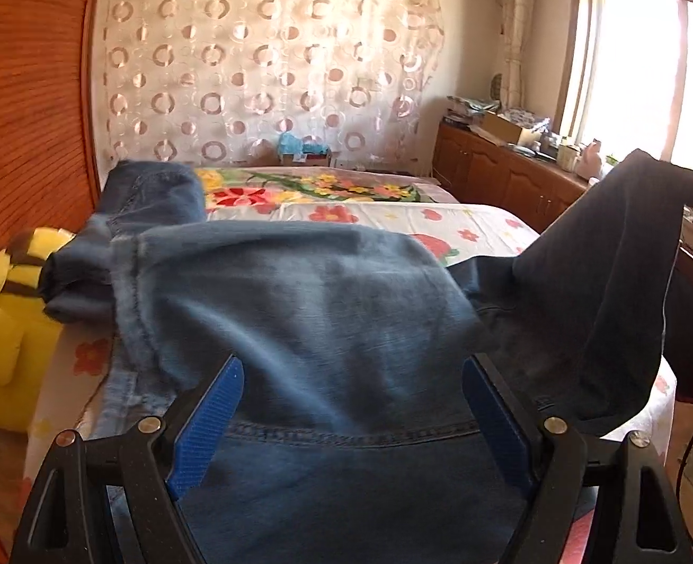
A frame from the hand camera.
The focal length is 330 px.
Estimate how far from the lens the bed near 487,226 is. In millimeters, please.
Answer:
around 505 mm
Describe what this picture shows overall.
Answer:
A piece of blue denim clothing is spread out and partly raised in front of two black gripper fingers with blue pads. Behind it are floral bedding, a patterned curtain and a long wooden cabinet with assorted things on top. A yellow plush-looking object sits at the left, and bright light comes through a window on the right.
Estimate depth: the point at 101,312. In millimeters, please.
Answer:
around 205 mm
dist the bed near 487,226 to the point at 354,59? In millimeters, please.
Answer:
around 1837 mm
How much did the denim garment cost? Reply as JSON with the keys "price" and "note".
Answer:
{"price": null, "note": "The photo doesn't show what the garment cost."}
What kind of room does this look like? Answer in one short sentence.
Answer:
It looks like a bedroom.
